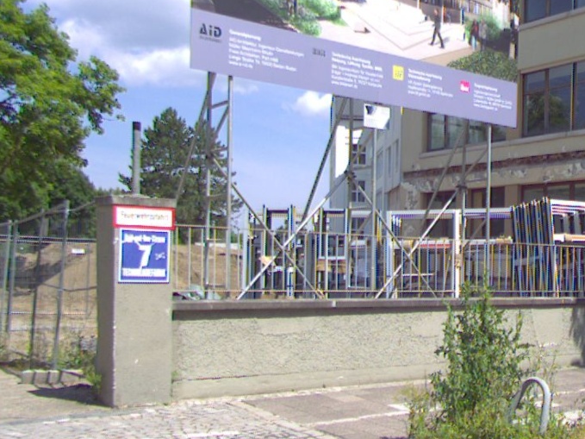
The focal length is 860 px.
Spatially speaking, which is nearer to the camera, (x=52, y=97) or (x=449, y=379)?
(x=449, y=379)

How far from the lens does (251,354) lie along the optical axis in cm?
929

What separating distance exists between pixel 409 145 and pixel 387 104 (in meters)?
26.9

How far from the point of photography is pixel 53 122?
104 feet

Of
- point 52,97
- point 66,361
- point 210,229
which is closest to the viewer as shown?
point 210,229

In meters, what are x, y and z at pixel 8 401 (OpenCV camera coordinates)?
(-2.70, 1.72, 8.82)

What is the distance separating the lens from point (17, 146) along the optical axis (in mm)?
34208

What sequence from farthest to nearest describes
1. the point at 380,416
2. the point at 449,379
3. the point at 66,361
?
the point at 66,361 > the point at 380,416 > the point at 449,379

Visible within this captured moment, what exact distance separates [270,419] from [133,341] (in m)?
1.55

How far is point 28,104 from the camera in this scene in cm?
3154

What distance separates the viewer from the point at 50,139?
111 feet

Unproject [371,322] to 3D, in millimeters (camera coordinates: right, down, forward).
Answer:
(950, 1170, 10092)

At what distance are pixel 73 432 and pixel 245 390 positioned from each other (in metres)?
2.31

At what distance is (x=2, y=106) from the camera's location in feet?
123

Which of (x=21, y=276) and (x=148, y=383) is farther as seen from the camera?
(x=21, y=276)

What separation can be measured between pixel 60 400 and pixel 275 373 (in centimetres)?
215

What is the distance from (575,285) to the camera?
12.1m

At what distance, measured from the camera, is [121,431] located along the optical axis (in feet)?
24.4

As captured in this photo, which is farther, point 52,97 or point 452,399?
point 52,97

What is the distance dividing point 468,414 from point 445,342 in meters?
0.59

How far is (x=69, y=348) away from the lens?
10.2 m

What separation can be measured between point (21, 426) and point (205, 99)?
4318mm

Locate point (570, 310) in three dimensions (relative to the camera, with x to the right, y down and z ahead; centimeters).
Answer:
(402, 125, 1185)
